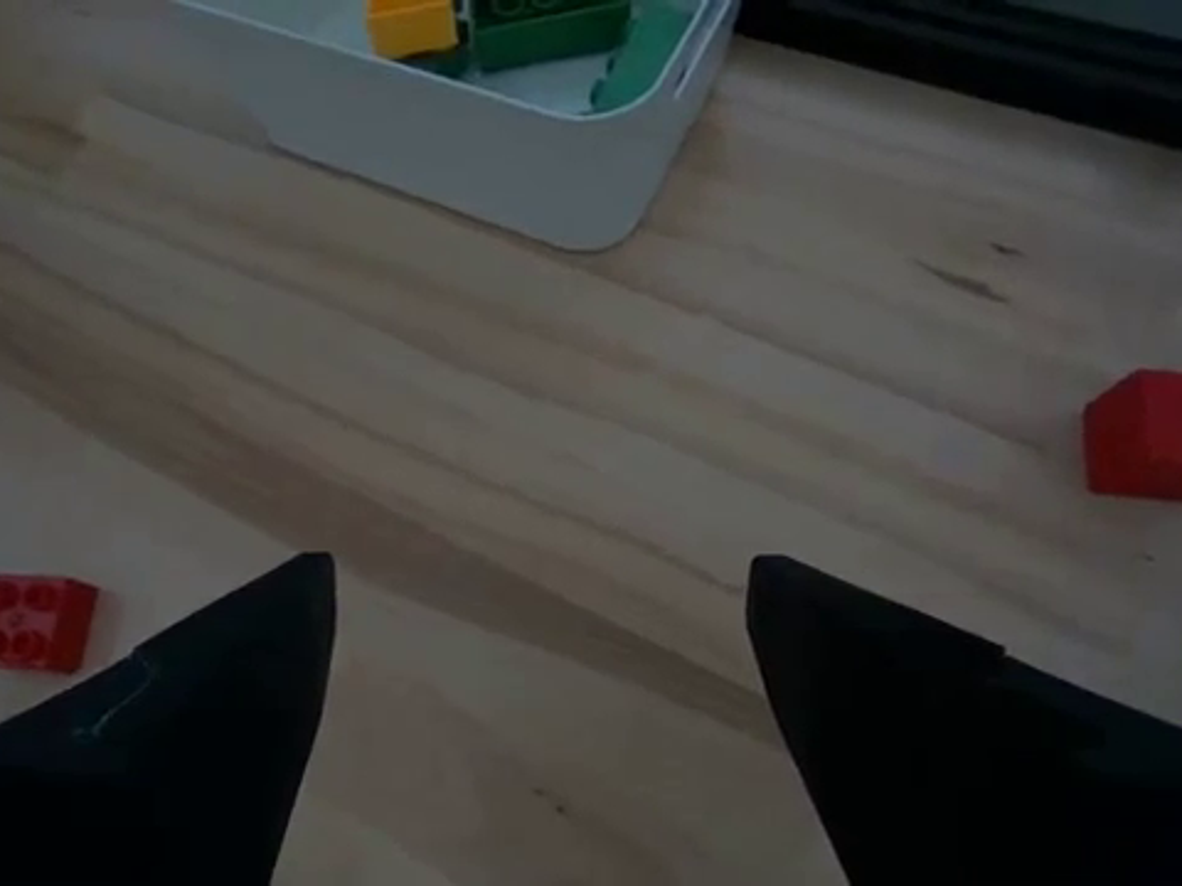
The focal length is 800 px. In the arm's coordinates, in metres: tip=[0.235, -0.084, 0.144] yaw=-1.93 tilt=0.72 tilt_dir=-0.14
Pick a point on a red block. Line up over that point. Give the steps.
Red block: at (1168, 427)
Going straight down, the gripper lands at: (599, 669)
Offset right in the picture ≈ 0.168 m
Offset up in the picture ≈ 0.065 m
Picture right, in the arm's axes = (cos(yaw), sin(yaw)) = (cos(-1.93), sin(-1.93)) = (-0.352, -0.936)
Picture up, in the arm's axes = (-sin(yaw), cos(yaw)) = (0.936, -0.352)
Move = offset right × picture right + offset up × picture up = 0.168 × (-0.352, -0.936) + 0.065 × (0.936, -0.352) = (0.002, -0.180) m
Target = tip + move = (0.235, -0.084) + (0.002, -0.180) = (0.237, -0.264) m
Distance to move = √(0.002² + (-0.180)²) = 0.180 m
Lined up to begin with (within 0.02 m)? 0.180 ≥ 0.02, so no
